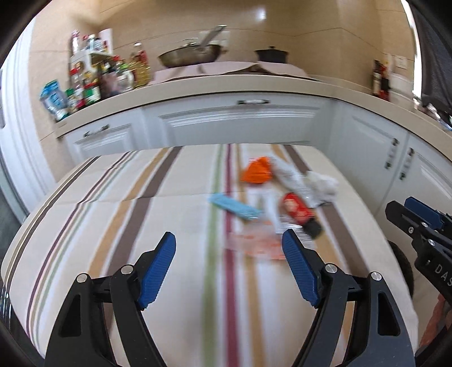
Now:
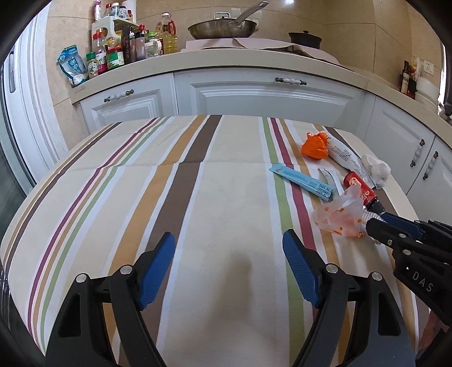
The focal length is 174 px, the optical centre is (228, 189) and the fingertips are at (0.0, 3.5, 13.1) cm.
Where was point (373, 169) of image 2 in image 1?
[317, 186]
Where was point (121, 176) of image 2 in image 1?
[94, 210]
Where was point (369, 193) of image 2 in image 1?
[306, 213]
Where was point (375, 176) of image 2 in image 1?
[321, 192]
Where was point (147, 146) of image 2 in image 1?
[116, 182]
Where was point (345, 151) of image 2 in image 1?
[288, 171]
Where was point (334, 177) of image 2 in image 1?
[267, 200]
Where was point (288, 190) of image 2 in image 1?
[221, 218]
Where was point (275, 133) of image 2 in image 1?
[226, 161]
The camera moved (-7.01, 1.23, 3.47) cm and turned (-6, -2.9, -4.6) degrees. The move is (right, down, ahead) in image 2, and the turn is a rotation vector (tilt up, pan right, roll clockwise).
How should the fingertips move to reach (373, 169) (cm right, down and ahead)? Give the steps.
Match in image 1: (317, 186)
Lens distortion: too large to triangulate
Depth ≈ 18.6 cm
Right of the camera ≈ 21.2 cm
Down from the camera ≈ -3.0 cm
From the fingertips = (right, down, depth) - fingertips = (21.2, -3.0, 18.6) - (0.0, 3.5, 13.1) = (21.2, -6.5, 5.5) cm
Between the fingers? no
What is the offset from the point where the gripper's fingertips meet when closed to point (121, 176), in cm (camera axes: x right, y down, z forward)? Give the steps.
Match in image 1: (94, 210)
Lens distortion: too large to triangulate
Depth ≈ 22.3 cm
Right of the camera ≈ -16.0 cm
Down from the camera ≈ -2.0 cm
From the fingertips = (right, down, depth) - fingertips = (-16.0, -2.0, 22.3) - (0.0, 3.5, 13.1) = (-16.0, -5.5, 9.2) cm
Between the fingers? no
